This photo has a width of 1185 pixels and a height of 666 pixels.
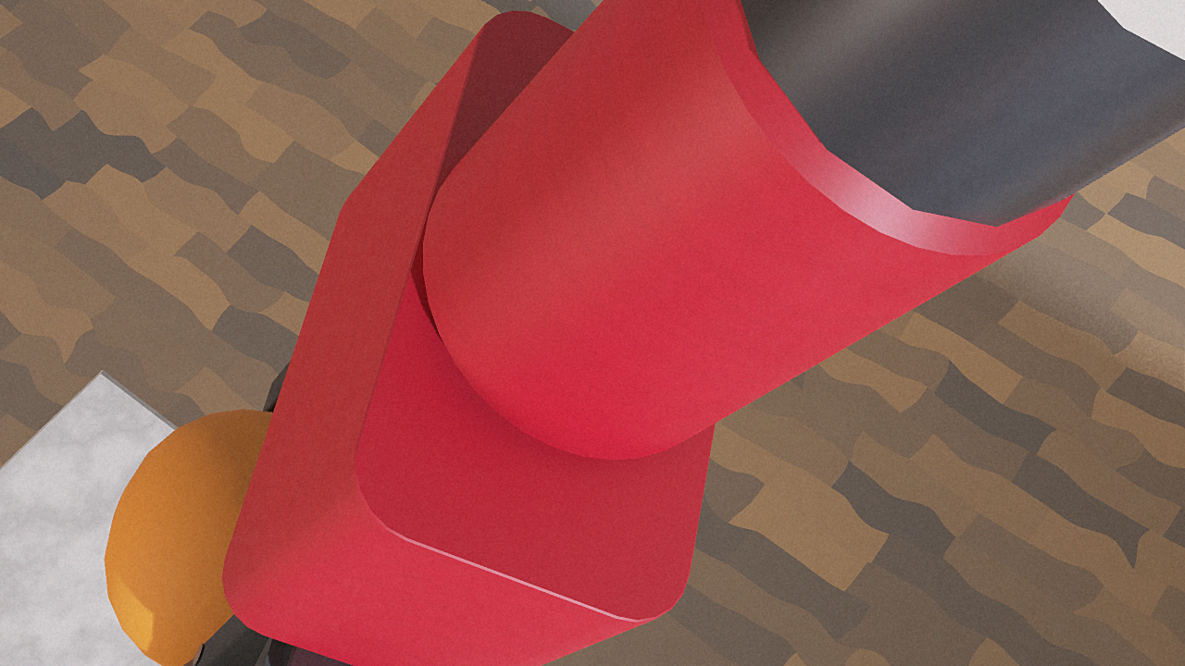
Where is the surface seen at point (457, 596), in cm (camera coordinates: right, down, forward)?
(-1.9, 3.6, 20.9)

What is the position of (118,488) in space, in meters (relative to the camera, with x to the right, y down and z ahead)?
(-0.174, 0.057, 0.559)

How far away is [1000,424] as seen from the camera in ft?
5.173

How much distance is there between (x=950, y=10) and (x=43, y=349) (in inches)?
63.15

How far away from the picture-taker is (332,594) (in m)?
0.219

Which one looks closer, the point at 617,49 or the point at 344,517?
the point at 617,49

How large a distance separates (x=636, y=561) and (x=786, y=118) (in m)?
0.083

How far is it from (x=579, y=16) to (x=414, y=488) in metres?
1.691

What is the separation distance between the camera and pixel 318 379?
235 mm

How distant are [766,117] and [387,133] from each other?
5.378 feet

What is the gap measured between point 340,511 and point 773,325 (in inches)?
2.62

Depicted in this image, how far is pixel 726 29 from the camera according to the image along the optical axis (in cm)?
14.7

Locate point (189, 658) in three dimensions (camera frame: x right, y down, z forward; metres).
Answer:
(-0.086, 0.069, 0.324)

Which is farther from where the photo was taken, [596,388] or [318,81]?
[318,81]

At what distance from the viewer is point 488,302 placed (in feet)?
0.630

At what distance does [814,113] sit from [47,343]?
1.588 m

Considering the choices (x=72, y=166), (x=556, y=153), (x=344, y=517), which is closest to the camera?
(x=556, y=153)

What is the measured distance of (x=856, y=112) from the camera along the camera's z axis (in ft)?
0.459

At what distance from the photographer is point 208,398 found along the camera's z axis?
1.584 m

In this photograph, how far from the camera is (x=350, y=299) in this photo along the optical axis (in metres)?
0.238

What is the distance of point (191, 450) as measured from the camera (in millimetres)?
328

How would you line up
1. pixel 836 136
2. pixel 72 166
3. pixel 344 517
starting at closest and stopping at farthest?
pixel 836 136, pixel 344 517, pixel 72 166
